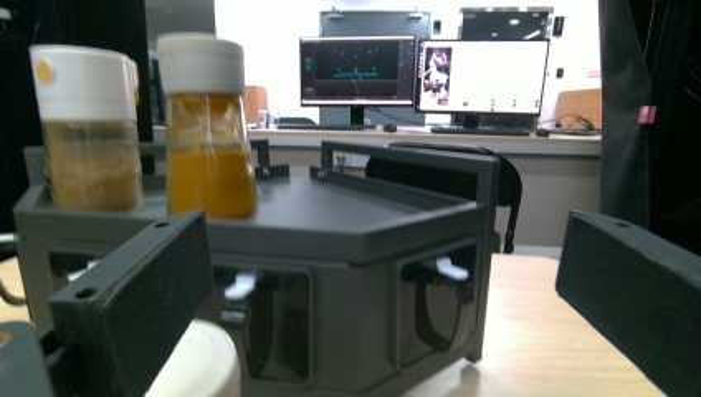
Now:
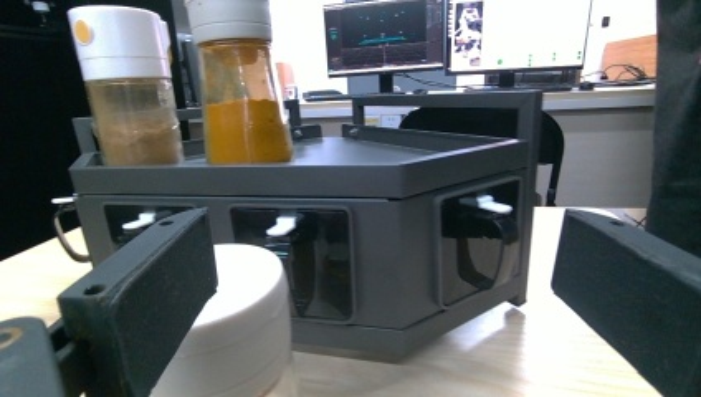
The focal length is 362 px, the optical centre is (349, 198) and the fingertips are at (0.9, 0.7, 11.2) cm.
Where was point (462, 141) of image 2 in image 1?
[424, 198]
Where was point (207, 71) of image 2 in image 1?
[175, 121]
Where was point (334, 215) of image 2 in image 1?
[296, 275]
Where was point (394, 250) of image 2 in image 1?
[355, 313]
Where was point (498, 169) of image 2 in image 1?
[457, 233]
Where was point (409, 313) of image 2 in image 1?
[366, 376]
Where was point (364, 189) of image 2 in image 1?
[326, 252]
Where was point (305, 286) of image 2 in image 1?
[261, 346]
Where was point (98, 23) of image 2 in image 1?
[62, 66]
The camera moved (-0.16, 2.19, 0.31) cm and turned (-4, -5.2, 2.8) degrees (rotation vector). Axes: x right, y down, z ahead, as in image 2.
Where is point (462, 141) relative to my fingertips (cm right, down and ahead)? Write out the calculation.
Same point in image 1: (424, 198)
Lens distortion: small
Corrected for the turn = (424, 198) rotated by (4, 5.2, -2.8) degrees = (459, 168)
Parallax in y = 168 − 141 = 27 px
Pixels from centre = 168 − 198 = -30 px
Depth = (focal length × move down − pixels from centre × move ahead) ÷ parallax = (362 × 2.19 − (-30) × 0.31) ÷ 27 = (792.78 − (-9.3)) ÷ 27 = 802.08 ÷ 27 = 29.7 cm
Right of the camera = (x − centre x) × depth ÷ focal length = (462 − 349) × 29.7 ÷ 362 = 9.3 cm
Down from the camera = (y − centre y) × depth ÷ focal length = (141 − 198) × 29.7 ÷ 362 = -4.7 cm
Offset = (right, down, depth) − fingertips = (9.3, -4.7, 29.7) − (0.9, 0.7, 11.2) = (8.4, -5.4, 18.5) cm
Between the fingers? no
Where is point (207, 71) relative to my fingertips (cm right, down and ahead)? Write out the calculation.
Same point in image 1: (175, 121)
Lens distortion: small
Corrected for the turn = (175, 121) rotated by (4, 5.2, -2.8) degrees = (207, 105)
Parallax in y = 105 − 71 = 34 px
Pixels from centre = 105 − 198 = -93 px
Depth = (focal length × move down − pixels from centre × move ahead) ÷ parallax = (362 × 2.19 − (-93) × 0.31) ÷ 34 = (792.78 − (-28.83)) ÷ 34 = 821.61 ÷ 34 = 24.2 cm
Right of the camera ≈ -9.6 cm
Down from the camera ≈ -8.6 cm
Offset = (right, down, depth) − fingertips = (-9.6, -8.6, 24.2) − (0.9, 0.7, 11.2) = (-10.5, -9.3, 13.0) cm
Between the fingers? no
